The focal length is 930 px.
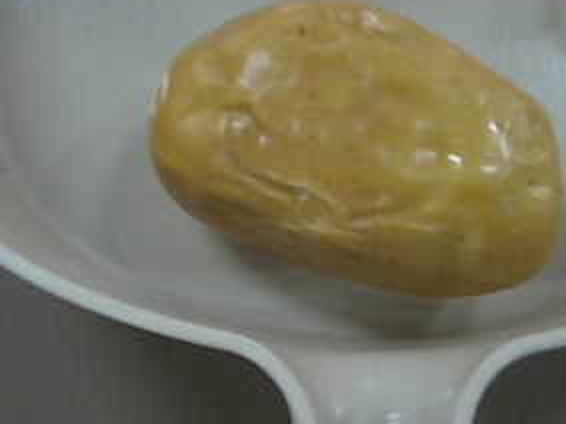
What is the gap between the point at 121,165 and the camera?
0.229 metres

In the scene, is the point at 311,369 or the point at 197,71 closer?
the point at 311,369

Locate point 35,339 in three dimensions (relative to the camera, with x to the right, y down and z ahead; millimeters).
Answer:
(-59, 30, 226)

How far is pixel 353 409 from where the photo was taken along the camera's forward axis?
0.513ft

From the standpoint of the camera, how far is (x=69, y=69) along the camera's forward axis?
0.236m

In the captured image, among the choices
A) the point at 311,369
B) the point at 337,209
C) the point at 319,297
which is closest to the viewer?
the point at 311,369

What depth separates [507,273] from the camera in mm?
193

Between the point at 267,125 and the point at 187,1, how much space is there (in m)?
0.065

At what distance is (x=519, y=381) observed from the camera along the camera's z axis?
0.223 metres

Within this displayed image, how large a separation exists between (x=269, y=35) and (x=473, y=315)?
80mm

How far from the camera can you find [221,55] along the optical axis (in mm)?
201

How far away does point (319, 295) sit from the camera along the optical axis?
0.723ft

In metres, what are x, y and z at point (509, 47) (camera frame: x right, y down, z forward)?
(0.058, -0.043, 0.238)

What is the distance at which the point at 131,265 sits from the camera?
224 mm

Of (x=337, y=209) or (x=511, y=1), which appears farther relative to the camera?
(x=511, y=1)

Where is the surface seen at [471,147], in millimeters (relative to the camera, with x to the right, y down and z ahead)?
(38, -13, 189)

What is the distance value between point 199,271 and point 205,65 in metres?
0.051

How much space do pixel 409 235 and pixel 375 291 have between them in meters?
0.035

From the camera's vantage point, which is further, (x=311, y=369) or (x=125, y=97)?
(x=125, y=97)

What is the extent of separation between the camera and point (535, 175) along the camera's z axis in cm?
19.1

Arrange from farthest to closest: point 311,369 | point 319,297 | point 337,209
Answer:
point 319,297, point 337,209, point 311,369

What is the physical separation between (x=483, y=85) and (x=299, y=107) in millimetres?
40
